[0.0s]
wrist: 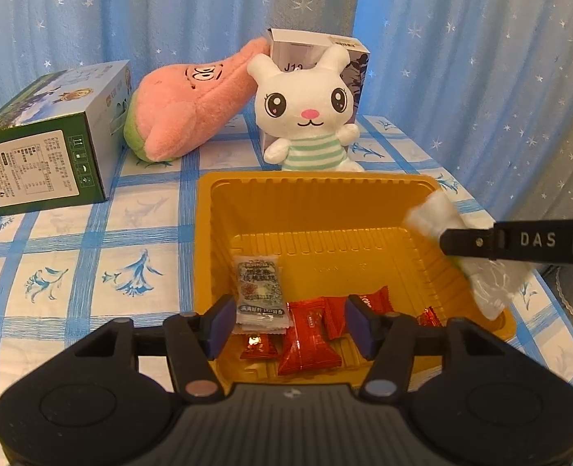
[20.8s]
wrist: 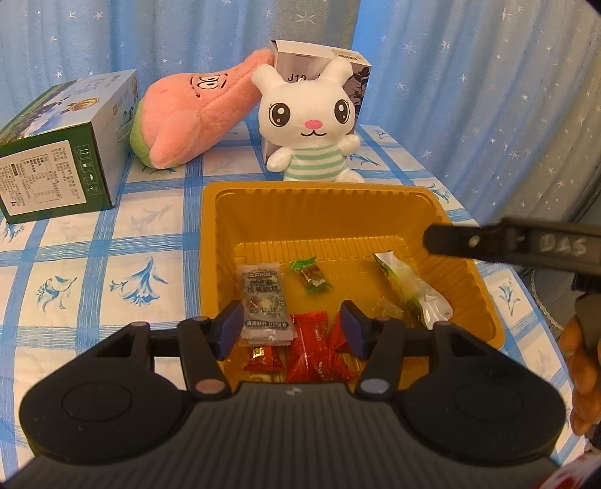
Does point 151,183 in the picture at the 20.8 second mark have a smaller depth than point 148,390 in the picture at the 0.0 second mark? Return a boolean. False
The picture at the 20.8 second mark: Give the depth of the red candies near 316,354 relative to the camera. Approximately 8.2 inches.
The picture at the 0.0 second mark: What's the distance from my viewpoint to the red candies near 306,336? Approximately 9.0 inches.
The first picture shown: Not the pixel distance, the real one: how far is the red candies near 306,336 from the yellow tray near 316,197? Approximately 5.9 inches.
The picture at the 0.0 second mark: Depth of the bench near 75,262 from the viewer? Approximately 10.8 inches.
